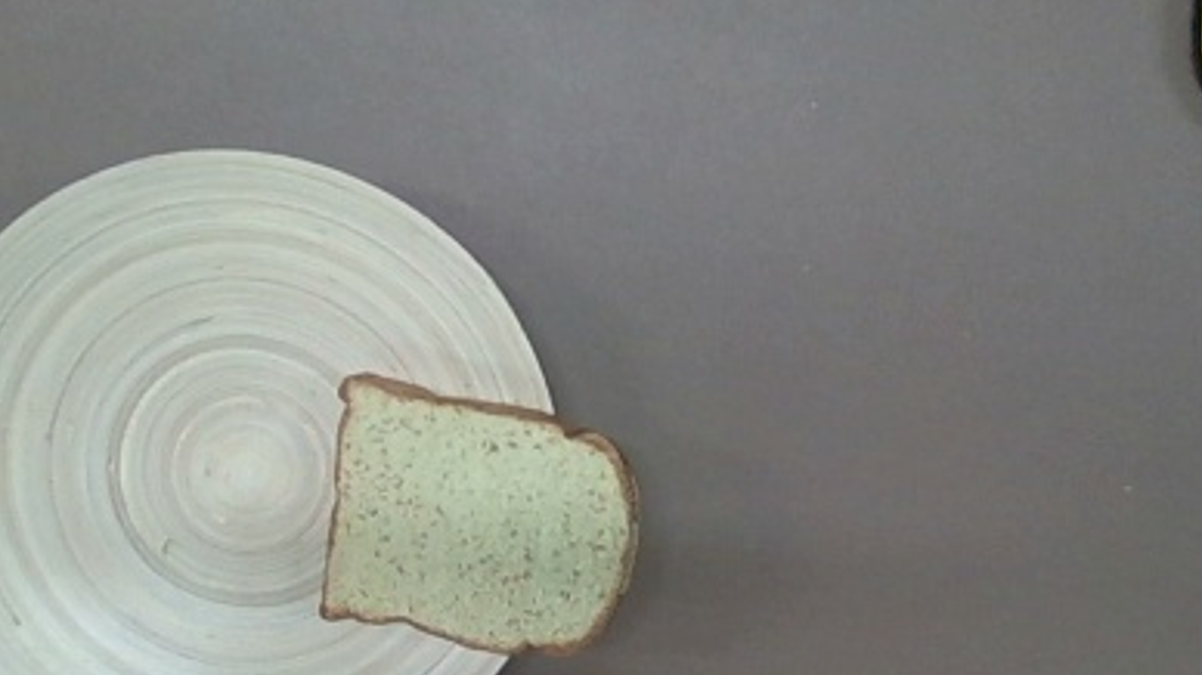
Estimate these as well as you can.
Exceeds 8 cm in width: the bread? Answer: Yes
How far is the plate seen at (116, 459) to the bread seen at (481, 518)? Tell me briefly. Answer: Roughly 18.3 cm in a straight line.
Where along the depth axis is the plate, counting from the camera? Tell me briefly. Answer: Around 57.4 cm.
